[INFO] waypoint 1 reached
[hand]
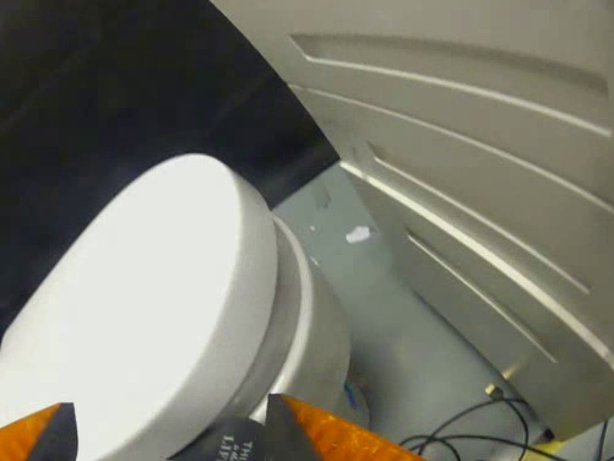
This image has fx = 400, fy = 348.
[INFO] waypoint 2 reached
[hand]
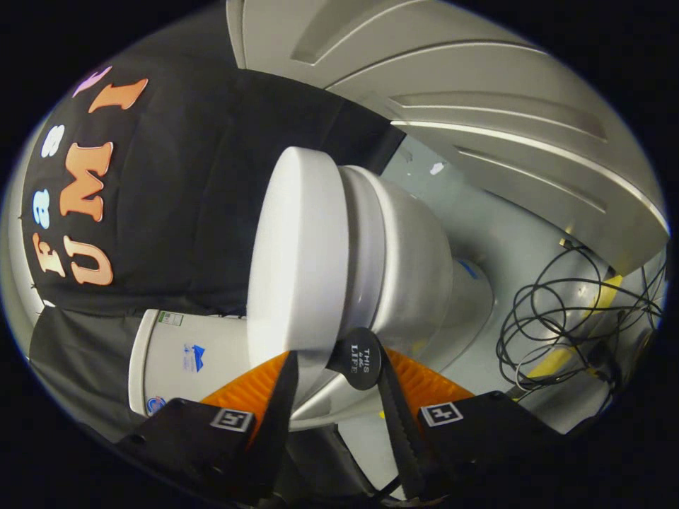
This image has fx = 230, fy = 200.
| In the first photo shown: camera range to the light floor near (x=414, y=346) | 565 mm |
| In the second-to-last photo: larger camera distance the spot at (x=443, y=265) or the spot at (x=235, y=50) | The spot at (x=235, y=50) |
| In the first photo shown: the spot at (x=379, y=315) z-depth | 638 mm |
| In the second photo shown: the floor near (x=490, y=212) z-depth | 414 mm |
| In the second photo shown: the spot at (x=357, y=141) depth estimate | 1041 mm |
